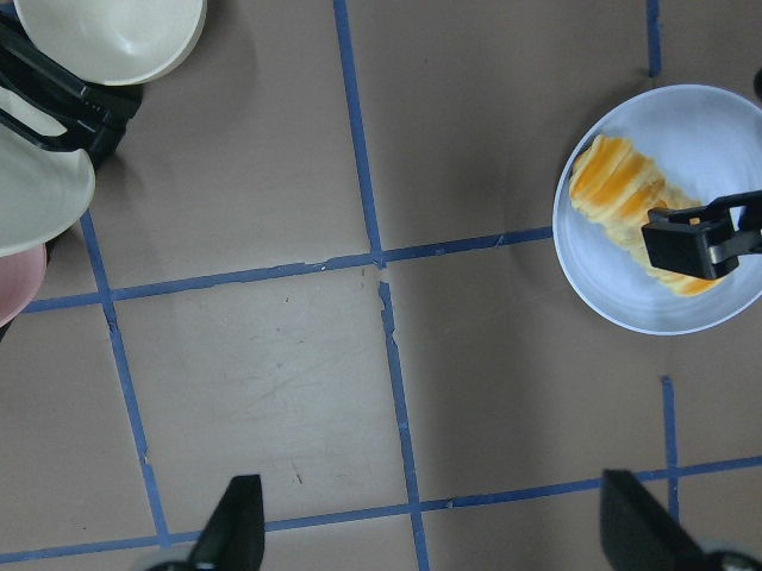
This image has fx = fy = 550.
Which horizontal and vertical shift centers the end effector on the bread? Right: 163 millimetres / up: 106 millimetres.
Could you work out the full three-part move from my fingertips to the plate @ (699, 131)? Right: 242 millimetres / up: 151 millimetres / forward: 310 millimetres.
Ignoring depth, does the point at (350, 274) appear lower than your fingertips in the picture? No.
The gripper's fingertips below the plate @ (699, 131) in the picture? Yes.
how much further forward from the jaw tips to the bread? 275 millimetres.
